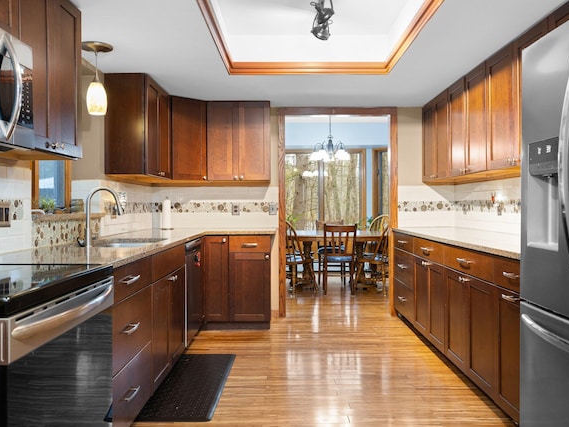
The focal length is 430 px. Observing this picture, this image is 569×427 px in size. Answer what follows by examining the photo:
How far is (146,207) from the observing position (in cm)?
422

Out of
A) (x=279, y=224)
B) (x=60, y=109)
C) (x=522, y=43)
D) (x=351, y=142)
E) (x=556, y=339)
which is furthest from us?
(x=351, y=142)

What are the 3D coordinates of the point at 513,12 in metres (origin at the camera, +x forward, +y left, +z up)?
(2.30, -1.23, 1.08)

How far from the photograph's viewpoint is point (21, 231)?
2280mm

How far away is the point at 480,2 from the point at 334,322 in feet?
9.59

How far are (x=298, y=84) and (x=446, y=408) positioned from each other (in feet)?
8.53

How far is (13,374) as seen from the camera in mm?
1097

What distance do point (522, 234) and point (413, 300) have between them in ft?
6.92

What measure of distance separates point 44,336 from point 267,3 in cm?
249

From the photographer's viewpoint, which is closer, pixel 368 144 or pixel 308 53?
pixel 308 53

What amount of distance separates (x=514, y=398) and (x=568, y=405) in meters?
0.70

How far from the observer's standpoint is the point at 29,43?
6.07ft

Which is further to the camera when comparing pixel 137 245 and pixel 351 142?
pixel 351 142

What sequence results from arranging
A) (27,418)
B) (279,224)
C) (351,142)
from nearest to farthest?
1. (27,418)
2. (279,224)
3. (351,142)

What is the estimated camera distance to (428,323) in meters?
3.33

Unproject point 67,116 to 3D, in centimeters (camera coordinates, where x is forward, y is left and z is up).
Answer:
(216, 110, 49)

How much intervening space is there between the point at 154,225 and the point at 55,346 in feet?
10.4

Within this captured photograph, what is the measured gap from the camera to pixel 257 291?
389cm

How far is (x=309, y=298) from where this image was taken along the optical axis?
17.0 feet

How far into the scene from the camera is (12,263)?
1.76 m

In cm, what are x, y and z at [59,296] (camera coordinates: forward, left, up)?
(134, 70, -26)

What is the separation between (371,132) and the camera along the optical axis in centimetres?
717

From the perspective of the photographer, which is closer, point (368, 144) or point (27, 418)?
point (27, 418)
